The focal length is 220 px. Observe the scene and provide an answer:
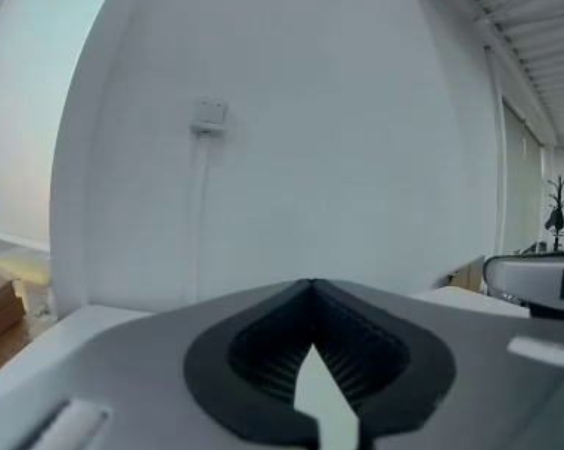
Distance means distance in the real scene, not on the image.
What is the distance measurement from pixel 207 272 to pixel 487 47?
2.629 meters

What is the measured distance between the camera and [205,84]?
0.500 meters

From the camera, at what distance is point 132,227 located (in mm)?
508

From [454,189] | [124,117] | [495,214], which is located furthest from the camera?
[495,214]

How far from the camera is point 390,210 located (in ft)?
2.566

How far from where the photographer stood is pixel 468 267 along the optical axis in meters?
1.033

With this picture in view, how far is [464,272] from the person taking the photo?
1.007 m

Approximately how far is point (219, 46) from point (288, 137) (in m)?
0.329

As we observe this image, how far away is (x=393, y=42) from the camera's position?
0.678 metres

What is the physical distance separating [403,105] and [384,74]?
155 millimetres

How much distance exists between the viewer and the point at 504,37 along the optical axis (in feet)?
3.299

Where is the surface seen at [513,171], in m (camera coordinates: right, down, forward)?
(2.713, -0.479, 1.773)

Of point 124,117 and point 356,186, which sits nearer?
point 124,117

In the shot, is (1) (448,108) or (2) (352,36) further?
(1) (448,108)

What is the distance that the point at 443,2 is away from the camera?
798 mm

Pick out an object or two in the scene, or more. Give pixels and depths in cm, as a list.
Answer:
- white wall (287, 93): 57.5 cm

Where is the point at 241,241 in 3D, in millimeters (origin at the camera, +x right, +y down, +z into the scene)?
(-108, 44, 608)

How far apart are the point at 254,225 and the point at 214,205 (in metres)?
0.117
